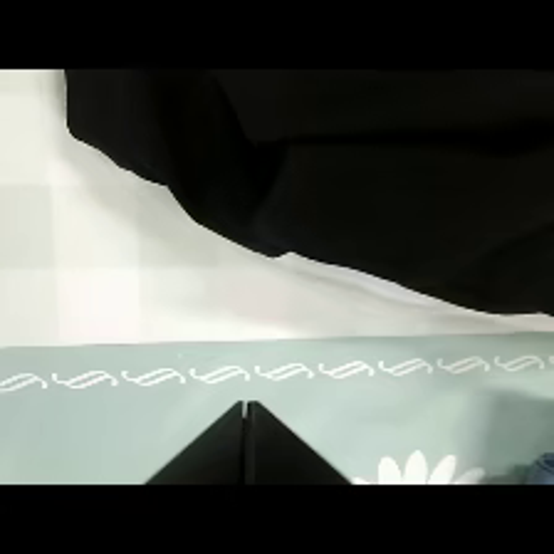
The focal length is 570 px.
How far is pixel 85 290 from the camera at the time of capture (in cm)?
29.0

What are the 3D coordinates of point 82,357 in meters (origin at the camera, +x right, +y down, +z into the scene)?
(-0.084, 0.026, 0.302)

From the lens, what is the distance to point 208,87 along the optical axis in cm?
26.4

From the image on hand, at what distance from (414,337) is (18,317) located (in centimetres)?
21.9

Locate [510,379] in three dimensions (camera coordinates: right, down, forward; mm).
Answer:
(168, 45, 352)

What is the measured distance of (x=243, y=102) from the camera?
265 mm

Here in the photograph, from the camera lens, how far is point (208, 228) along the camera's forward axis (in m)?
0.29

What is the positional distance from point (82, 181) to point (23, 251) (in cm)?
4.5

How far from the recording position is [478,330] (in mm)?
337

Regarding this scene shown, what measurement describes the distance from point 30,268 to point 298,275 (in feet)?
0.45

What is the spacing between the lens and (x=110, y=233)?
11.21 inches

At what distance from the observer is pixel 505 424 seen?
360 mm

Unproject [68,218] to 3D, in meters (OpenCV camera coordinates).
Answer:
(-0.085, -0.044, 0.279)

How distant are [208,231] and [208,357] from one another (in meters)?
0.07

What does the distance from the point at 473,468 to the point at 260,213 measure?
23.1 cm

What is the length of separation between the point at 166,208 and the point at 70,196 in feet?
0.15

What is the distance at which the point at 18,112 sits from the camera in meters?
0.26

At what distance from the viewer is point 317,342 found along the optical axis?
321 millimetres
